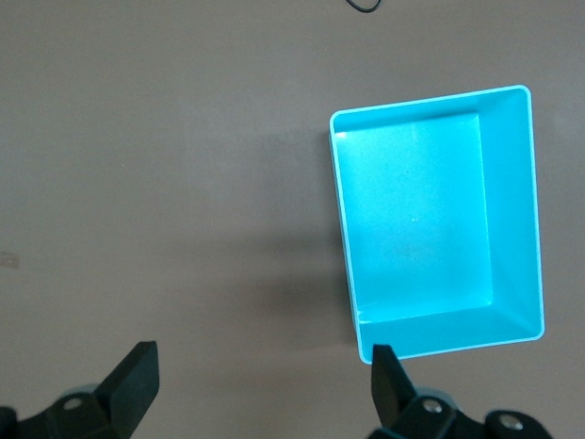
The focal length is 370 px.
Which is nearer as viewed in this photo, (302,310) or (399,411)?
(399,411)

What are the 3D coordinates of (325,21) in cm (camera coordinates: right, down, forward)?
(4.7, -28.2, 51.6)

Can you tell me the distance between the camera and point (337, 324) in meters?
0.56

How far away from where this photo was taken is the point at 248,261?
1.810 feet

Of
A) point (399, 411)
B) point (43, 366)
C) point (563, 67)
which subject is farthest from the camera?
point (43, 366)

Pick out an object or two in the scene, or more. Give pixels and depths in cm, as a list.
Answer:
- whole open box (511,205): 48.7 cm

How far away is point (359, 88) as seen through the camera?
1.725 feet

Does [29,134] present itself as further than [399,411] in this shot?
Yes

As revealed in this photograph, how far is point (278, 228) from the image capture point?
0.55 m

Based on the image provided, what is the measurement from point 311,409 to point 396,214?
1.107ft

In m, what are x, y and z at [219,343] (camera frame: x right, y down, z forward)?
(-0.113, 0.193, 0.566)

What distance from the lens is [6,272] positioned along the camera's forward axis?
0.55m

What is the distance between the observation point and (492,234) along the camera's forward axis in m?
0.54

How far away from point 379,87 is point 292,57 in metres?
0.13

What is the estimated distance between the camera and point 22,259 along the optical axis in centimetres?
55.0

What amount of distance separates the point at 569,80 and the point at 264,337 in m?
0.59

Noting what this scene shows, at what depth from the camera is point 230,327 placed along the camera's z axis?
22.17 inches

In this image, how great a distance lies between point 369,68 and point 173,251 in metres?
0.39
